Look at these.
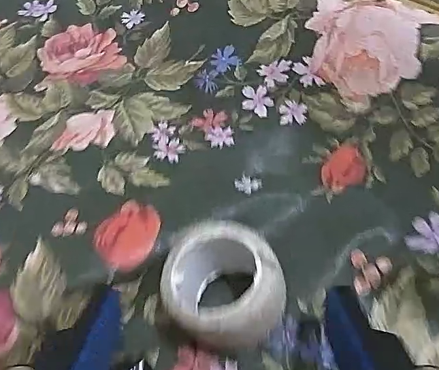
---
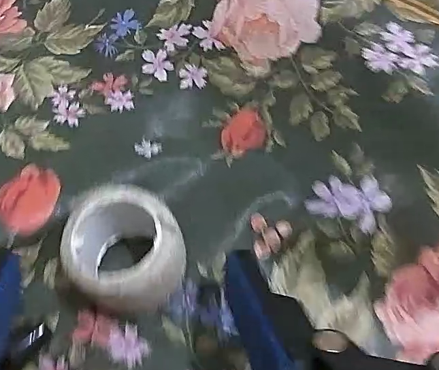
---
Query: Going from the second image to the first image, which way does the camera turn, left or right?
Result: left
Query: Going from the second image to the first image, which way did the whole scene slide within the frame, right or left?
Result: right
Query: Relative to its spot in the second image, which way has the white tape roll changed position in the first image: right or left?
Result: right
